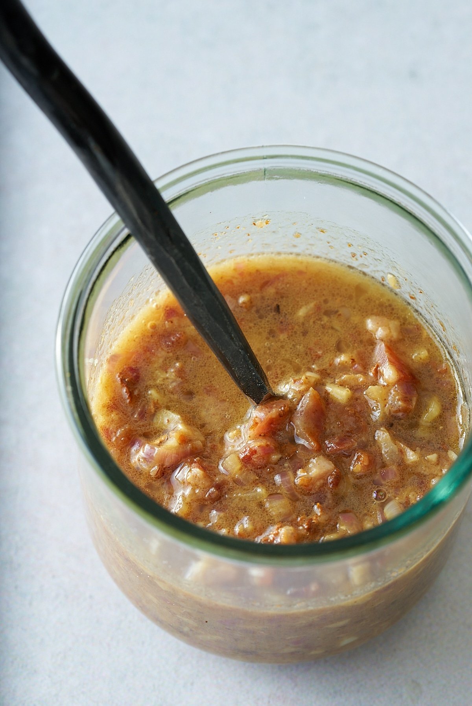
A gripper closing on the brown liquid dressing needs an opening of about 74 mm.
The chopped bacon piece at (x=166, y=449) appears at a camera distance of 249 mm.
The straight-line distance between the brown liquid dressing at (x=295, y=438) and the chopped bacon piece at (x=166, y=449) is 25 mm.
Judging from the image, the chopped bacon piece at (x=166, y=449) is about 15 mm long.
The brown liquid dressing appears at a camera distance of 250 mm.
